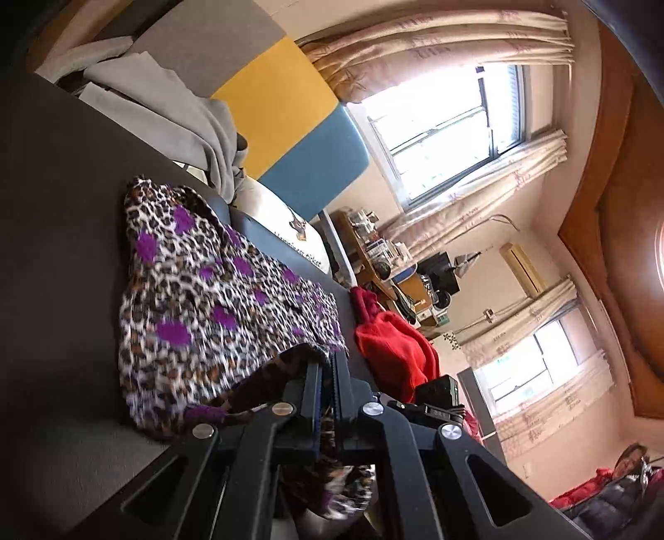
camera distance the grey garment near (x=183, y=116) minus point (x=111, y=257) - 28 cm
camera distance point (x=492, y=272) minus point (x=413, y=345) - 217 cm
camera distance point (x=499, y=439) minus point (x=441, y=128) - 84 cm
line length the grey garment near (x=183, y=116) to point (x=441, y=128) - 154 cm
straight-line distance point (x=412, y=194) to point (x=413, y=345) - 147 cm
viewer distance to point (x=412, y=194) - 179 cm
point (x=456, y=225) camera depth - 174 cm
